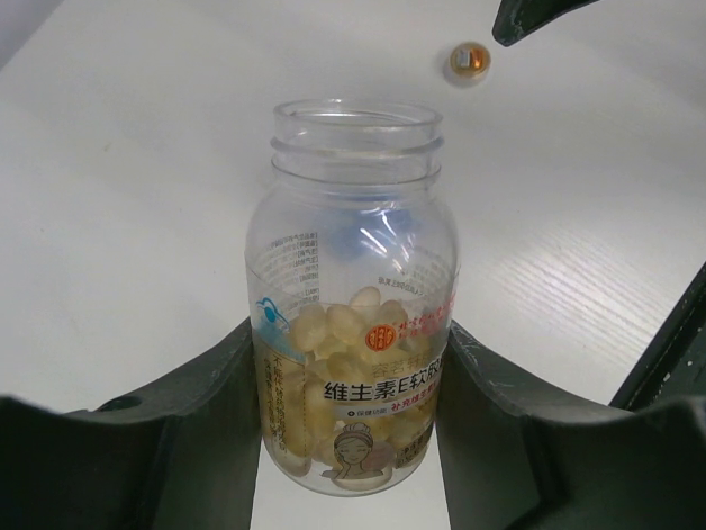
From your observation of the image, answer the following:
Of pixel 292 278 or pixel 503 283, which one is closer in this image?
pixel 292 278

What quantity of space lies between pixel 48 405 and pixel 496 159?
47.5 centimetres

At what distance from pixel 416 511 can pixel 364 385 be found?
0.309m

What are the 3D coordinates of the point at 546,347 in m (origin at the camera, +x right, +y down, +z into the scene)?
(0.162, 0.068, 0.362)

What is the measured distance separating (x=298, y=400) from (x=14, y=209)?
0.501 meters

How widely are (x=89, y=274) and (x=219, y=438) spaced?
42.0 centimetres

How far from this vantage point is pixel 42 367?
0.420 m

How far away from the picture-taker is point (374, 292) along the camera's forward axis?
9.2cm

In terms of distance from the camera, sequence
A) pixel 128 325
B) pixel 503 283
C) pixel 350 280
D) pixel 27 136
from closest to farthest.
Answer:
1. pixel 350 280
2. pixel 503 283
3. pixel 128 325
4. pixel 27 136

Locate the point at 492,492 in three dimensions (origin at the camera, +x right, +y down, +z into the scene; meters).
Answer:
(0.025, 0.041, 0.078)

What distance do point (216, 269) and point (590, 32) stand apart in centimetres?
42.0

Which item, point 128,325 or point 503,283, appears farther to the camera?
point 128,325

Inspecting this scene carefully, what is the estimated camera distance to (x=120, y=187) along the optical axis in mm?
449

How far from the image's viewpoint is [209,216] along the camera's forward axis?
16.87 inches

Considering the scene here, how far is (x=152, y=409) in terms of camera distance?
0.234 feet

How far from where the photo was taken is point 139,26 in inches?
19.05

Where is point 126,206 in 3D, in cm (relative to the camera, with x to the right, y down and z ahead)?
(-22.8, -5.9, 44.3)

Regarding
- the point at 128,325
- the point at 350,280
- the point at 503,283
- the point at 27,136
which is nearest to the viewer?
the point at 350,280

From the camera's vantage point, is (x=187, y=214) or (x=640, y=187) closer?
(x=640, y=187)

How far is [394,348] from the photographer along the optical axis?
0.096 meters

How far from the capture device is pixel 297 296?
0.095m

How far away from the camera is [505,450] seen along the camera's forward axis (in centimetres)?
7.1

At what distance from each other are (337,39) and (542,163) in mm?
238
